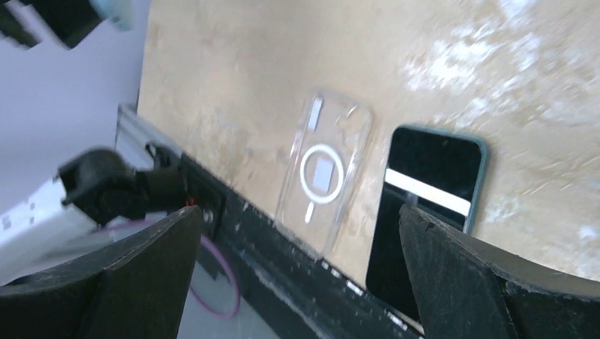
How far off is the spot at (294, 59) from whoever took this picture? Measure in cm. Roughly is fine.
About 36 cm.
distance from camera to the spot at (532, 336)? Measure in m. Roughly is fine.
About 0.06 m.
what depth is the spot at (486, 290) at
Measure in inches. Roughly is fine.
About 3 in.
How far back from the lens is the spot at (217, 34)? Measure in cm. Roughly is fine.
About 46 cm.
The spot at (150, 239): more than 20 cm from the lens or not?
No.
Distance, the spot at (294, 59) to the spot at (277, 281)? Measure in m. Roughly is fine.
About 0.24 m.
